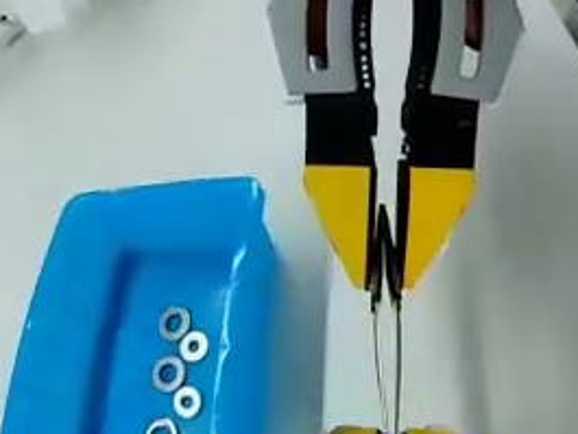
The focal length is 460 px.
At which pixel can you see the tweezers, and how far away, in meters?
(384, 347), 0.207 meters

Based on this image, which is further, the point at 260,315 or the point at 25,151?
the point at 25,151

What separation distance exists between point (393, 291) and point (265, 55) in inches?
10.88

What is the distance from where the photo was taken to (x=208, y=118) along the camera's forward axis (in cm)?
33.9

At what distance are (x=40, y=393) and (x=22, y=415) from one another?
1.7 centimetres

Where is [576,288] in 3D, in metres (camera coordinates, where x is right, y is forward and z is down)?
(0.142, 0.196, 0.037)

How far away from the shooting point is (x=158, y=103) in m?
0.370

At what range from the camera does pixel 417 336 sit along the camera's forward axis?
206 millimetres

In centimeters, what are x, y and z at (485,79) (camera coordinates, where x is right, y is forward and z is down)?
(5.8, 12.7, -4.3)

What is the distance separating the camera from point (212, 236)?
0.247m

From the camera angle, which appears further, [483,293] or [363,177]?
[483,293]

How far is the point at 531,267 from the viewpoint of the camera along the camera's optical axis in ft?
0.690

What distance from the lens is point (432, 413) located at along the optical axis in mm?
183

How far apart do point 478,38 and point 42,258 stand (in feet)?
1.008

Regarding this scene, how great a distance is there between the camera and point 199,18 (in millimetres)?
448

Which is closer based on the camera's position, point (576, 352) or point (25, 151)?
point (576, 352)

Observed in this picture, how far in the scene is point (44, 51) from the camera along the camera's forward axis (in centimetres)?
52.3

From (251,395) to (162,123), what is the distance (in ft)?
0.771
